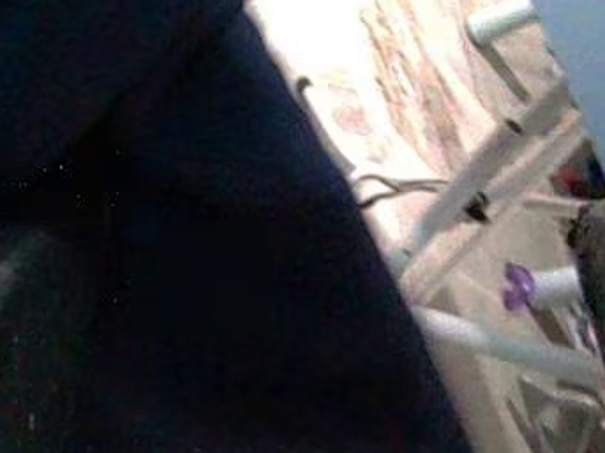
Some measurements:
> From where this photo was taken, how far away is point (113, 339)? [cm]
Roughly 9.7cm from the viewpoint.
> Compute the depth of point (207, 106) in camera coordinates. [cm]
About 8.8cm.
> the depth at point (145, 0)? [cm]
Maybe 7.4cm.
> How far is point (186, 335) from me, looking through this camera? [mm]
About 100mm from the camera.
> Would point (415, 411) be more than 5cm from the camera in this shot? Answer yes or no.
Yes.
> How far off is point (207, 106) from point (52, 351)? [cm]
Around 3.4cm.
